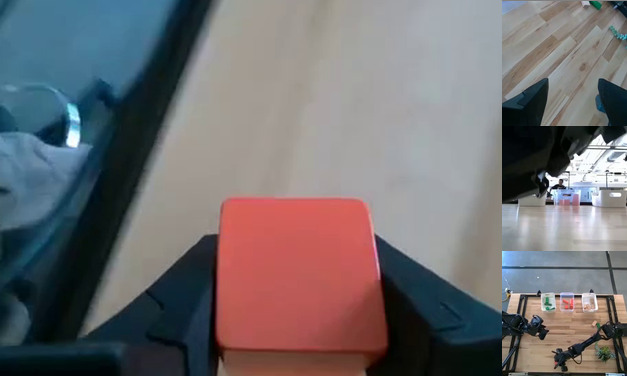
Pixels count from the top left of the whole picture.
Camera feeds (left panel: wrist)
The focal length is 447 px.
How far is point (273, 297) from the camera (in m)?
0.078
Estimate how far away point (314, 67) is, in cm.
16.4
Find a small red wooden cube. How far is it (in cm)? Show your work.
Position in the image: (298, 272)
Edges: (214, 289), (381, 289)
Span in pixels = 381 - 214 = 167 px
True span: about 3.0 cm
Depth = focal length * true span / span in pixels = 447 * 3.0 / 167 = 8.0 cm
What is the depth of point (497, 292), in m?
0.114
